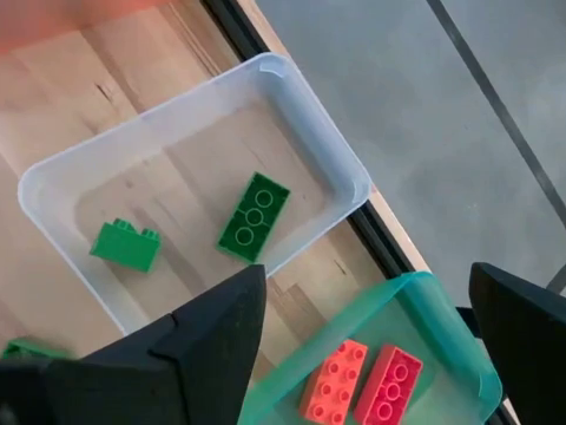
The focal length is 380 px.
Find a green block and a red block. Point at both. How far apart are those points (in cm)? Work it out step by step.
Green block: pixel (251, 222), depth ≈ 28.8 cm
Red block: pixel (390, 384), depth ≈ 30.9 cm
Offset in the image plane ≈ 17.0 cm
Depth offset = 30.9 − 28.8 = 2.1 cm
Total distance = √(offset in the image plane² + depth offset²) = √(17.0² + 2.1²) = 17.1 cm
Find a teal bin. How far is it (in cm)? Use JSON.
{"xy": [403, 314], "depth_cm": 34.8}
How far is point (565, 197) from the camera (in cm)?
178.0
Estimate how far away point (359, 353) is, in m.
0.30
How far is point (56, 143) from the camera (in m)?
0.26
